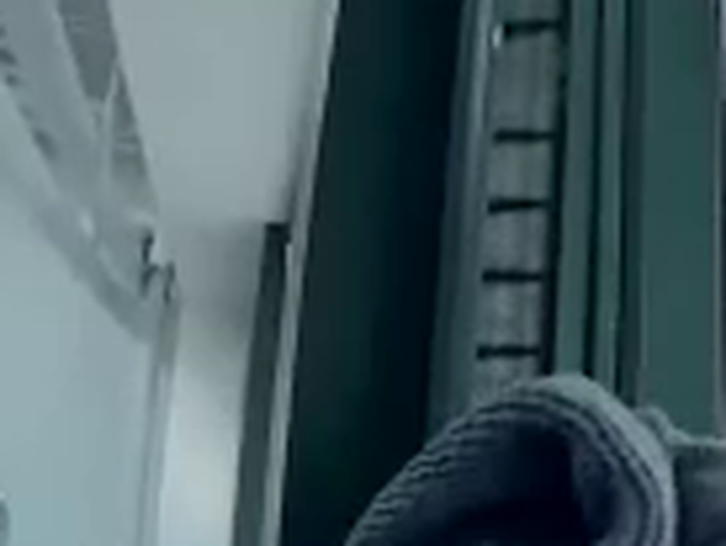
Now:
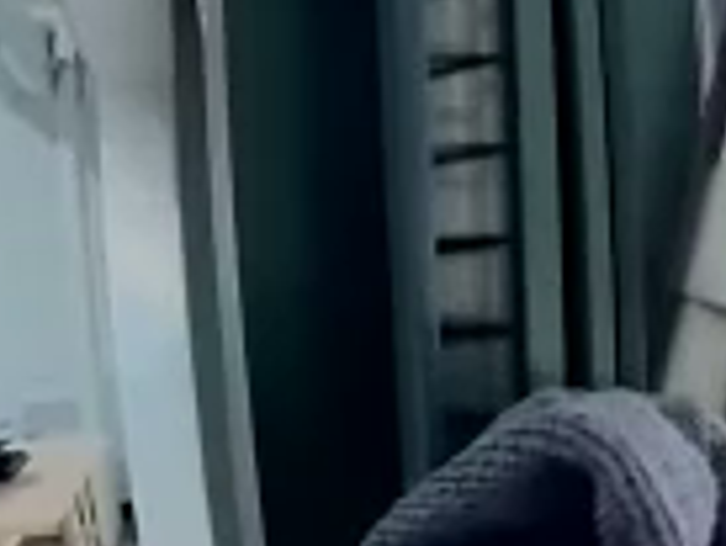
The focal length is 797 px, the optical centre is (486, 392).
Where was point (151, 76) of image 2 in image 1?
[234, 305]
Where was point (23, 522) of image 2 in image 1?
out of view
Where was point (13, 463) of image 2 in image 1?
out of view
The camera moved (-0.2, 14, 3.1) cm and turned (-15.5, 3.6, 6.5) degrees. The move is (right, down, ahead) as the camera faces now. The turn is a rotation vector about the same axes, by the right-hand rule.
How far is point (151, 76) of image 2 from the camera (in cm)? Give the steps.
Match in image 1: (234, 305)
Lens distortion: too large to triangulate
Depth by eye ~ 221.3 cm
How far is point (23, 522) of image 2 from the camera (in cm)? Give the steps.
Match in image 1: out of view, so can't triangulate
Depth by eye ~ 117.3 cm
